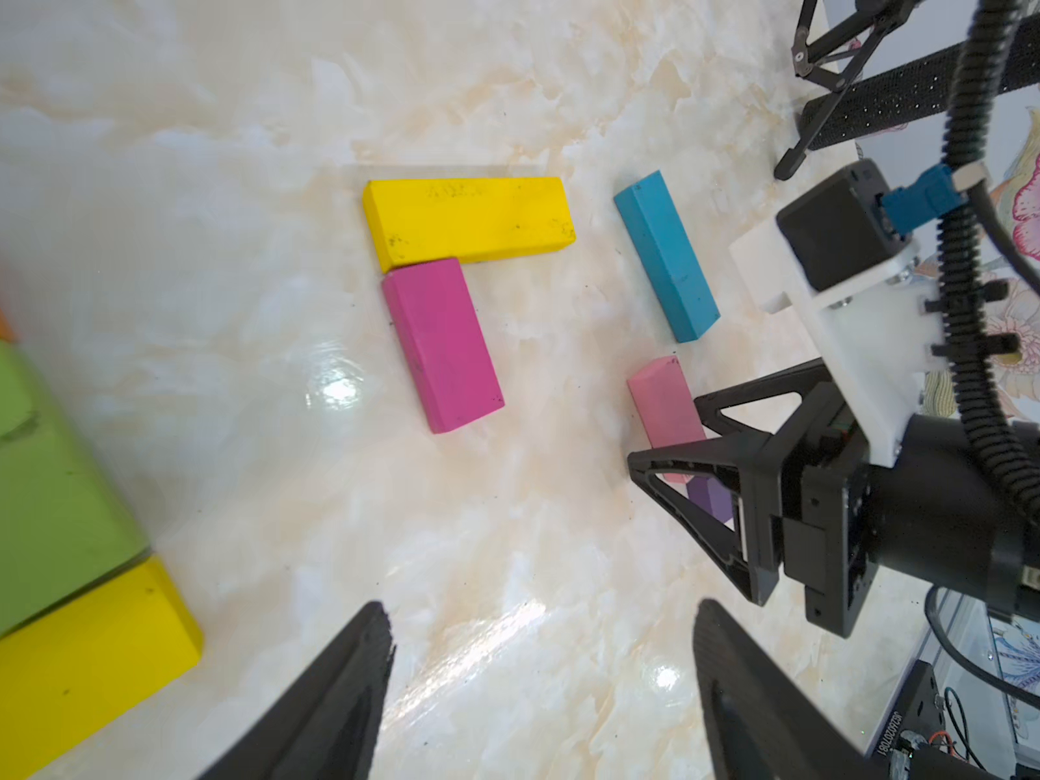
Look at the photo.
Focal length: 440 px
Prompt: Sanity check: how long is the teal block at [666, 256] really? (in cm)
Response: Approx. 8.8 cm.

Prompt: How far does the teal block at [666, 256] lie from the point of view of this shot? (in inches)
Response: Approx. 9.6 in.

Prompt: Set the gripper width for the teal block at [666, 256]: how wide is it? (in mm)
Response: Approx. 31 mm.

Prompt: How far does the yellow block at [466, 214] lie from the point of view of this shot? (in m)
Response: Approx. 0.176 m.

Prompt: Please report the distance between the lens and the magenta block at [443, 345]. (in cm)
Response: Approx. 16.6 cm.

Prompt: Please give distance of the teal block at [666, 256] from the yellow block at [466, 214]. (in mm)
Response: Approx. 119 mm.

